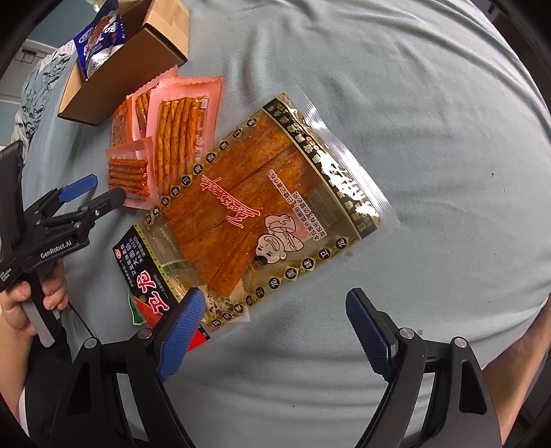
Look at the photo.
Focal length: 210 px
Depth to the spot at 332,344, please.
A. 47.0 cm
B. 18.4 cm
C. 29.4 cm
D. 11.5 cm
B

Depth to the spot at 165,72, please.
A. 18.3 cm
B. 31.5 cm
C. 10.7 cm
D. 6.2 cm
A

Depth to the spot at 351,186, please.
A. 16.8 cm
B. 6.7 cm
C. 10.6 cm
A

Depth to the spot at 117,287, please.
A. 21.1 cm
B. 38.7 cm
A

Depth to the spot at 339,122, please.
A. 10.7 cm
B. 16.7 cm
B

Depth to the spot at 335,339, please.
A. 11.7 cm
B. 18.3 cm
B

